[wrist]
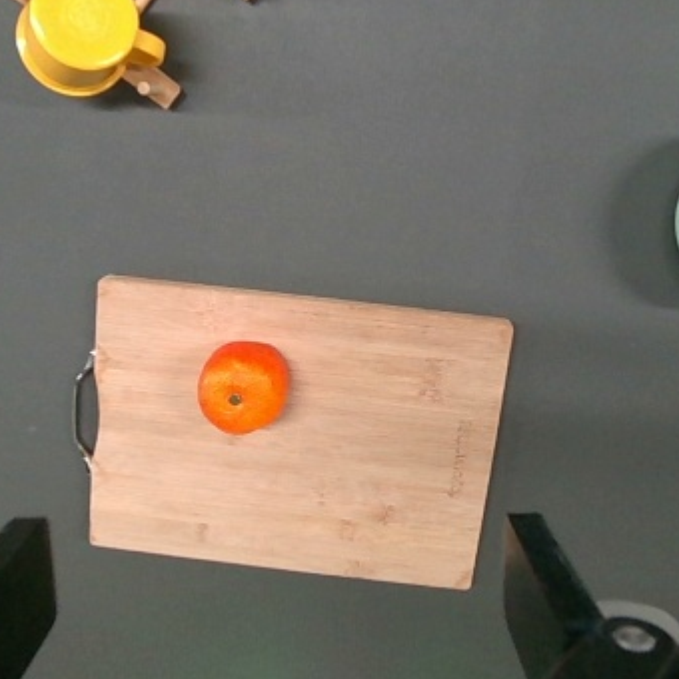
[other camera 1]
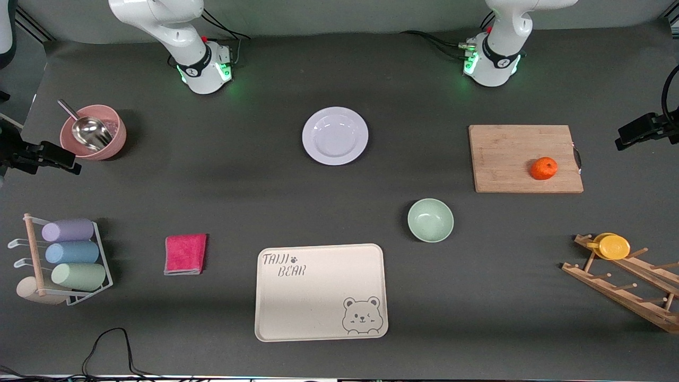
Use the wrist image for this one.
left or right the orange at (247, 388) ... Left
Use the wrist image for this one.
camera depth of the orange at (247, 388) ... 570 millimetres
